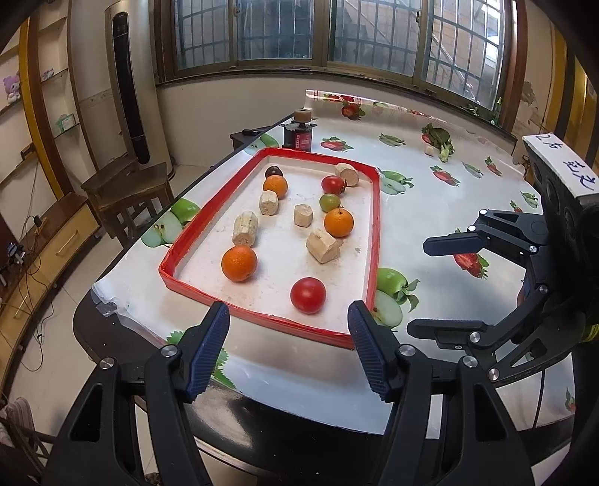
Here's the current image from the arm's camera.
For this image, determine the depth of the spot at (304,210). Answer in centimetres.
28.1 centimetres.
For this image, determine the depth of the spot at (167,233). Answer in centimetres.
26.1 centimetres.
For this image, determine the depth of the spot at (286,311). Answer in centimetres.
20.9 centimetres.
For this image, determine the depth of the spot at (417,249). Answer in centimetres.
26.8 centimetres.
For this image, determine the depth of the spot at (188,296). Answer in centimetres.
20.7 centimetres.
